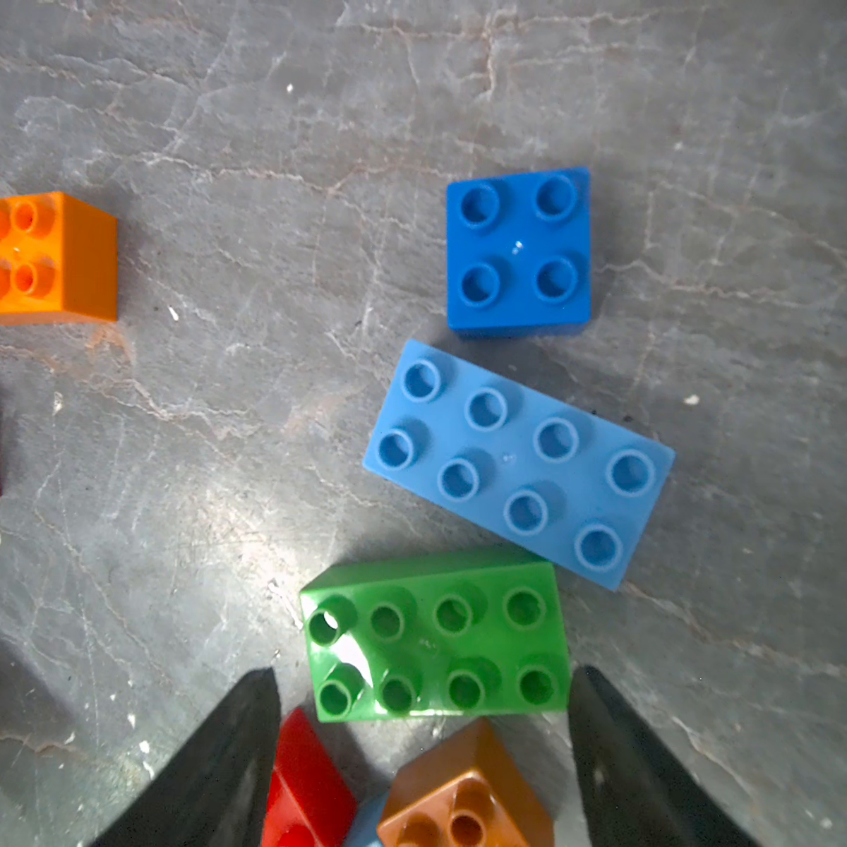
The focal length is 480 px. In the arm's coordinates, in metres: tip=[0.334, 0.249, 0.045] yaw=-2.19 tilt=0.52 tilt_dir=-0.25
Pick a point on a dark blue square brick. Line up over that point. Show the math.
Dark blue square brick: pixel (519, 248)
Where the gripper would land: (437, 656)
Error right in the image ≈ 0.019 m
Error up in the image ≈ 0.087 m
Image right, in the arm's axes = (cos(yaw), sin(yaw)) = (cos(-2.19), sin(-2.19)) = (-0.580, -0.814)
Image up, in the arm's axes = (-sin(yaw), cos(yaw)) = (0.814, -0.580)
Move = error right * image right + error up * image up = 0.019 * (-0.580, -0.814) + 0.087 * (0.814, -0.580) = (0.060, -0.066) m
Target = tip + move = (0.334, 0.249) + (0.060, -0.066) = (0.394, 0.183) m
Length of the move = sqrt(0.060^2 + (-0.066)^2) = 0.089 m
Lined up already (within 0.02 m)? 0.089 >= 0.02, so no
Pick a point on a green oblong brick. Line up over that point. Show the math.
Green oblong brick: pixel (439, 639)
Where the gripper would land: (437, 656)
Error right in the image ≈ 0.001 m
Error up in the image ≈ 0.003 m
Image right, in the arm's axes = (cos(yaw), sin(yaw)) = (cos(-2.19), sin(-2.19)) = (-0.580, -0.814)
Image up, in the arm's axes = (-sin(yaw), cos(yaw)) = (0.814, -0.580)
Move = error right * image right + error up * image up = 0.001 * (-0.580, -0.814) + 0.003 * (0.814, -0.580) = (0.002, -0.003) m
Target = tip + move = (0.334, 0.249) + (0.002, -0.003) = (0.336, 0.246) m
Length of the move = sqrt(0.002^2 + (-0.003)^2) = 0.004 m
Lined up already (within 0.02 m)? 0.004 < 0.02, so yes
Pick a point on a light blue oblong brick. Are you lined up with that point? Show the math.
Light blue oblong brick: pixel (519, 463)
Where the gripper would land: (437, 656)
Error right in the image ≈ 0.019 m
Error up in the image ≈ 0.043 m
Image right, in the arm's axes = (cos(yaw), sin(yaw)) = (cos(-2.19), sin(-2.19)) = (-0.580, -0.814)
Image up, in the arm's axes = (-sin(yaw), cos(yaw)) = (0.814, -0.580)
Move = error right * image right + error up * image up = 0.019 * (-0.580, -0.814) + 0.043 * (0.814, -0.580) = (0.024, -0.040) m
Target = tip + move = (0.334, 0.249) + (0.024, -0.040) = (0.358, 0.209) m
Length of the move = sqrt(0.024^2 + (-0.040)^2) = 0.047 m
Lined up (within 0.02 m)? 0.047 >= 0.02, so no
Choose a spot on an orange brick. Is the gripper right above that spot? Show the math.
Orange brick: pixel (24, 257)
Where the gripper would land: (437, 656)
Error right in the image ≈ -0.123 m
Error up in the image ≈ 0.095 m
Image right, in the arm's axes = (cos(yaw), sin(yaw)) = (cos(-2.19), sin(-2.19)) = (-0.580, -0.814)
Image up, in the arm's axes = (-sin(yaw), cos(yaw)) = (0.814, -0.580)
Move = error right * image right + error up * image up = -0.123 * (-0.580, -0.814) + 0.095 * (0.814, -0.580) = (0.149, 0.045) m
Target = tip + move = (0.334, 0.249) + (0.149, 0.045) = (0.483, 0.294) m
Length of the move = sqrt(0.149^2 + 0.045^2) = 0.156 m
Lined up (within 0.02 m)? 0.156 >= 0.02, so no
